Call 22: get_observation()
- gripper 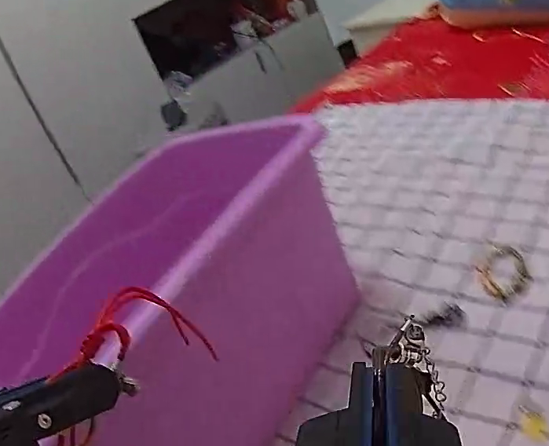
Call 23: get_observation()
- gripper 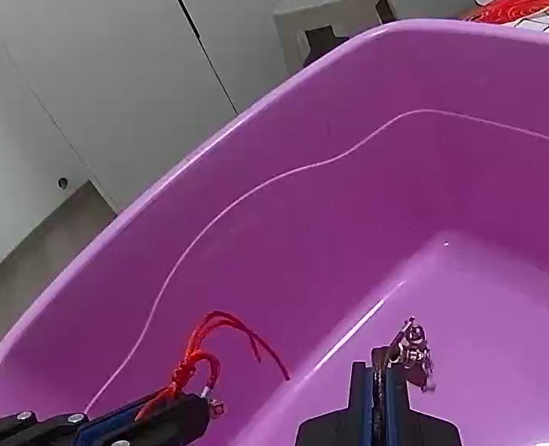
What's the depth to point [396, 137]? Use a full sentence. The camera's distance to point [396, 137] comes out to 33.4 cm.
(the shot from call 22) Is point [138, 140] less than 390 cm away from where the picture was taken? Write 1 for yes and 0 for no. 1
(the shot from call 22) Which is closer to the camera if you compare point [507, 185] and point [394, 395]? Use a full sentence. Measured from the camera, the closer of point [507, 185] and point [394, 395] is point [394, 395].
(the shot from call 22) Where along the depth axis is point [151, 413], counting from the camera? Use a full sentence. Point [151, 413] appears at a camera distance of 28.2 cm.
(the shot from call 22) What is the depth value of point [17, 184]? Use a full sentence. The range from the camera to point [17, 184] is 151.5 cm.
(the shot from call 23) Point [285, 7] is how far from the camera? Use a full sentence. The camera depth at point [285, 7] is 129.5 cm.
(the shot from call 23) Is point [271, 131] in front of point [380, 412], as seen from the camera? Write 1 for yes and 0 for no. 0
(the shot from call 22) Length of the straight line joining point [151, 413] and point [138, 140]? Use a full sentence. The segment joining point [151, 413] and point [138, 140] has a length of 166.4 cm.
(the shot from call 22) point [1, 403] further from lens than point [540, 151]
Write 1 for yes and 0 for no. 0
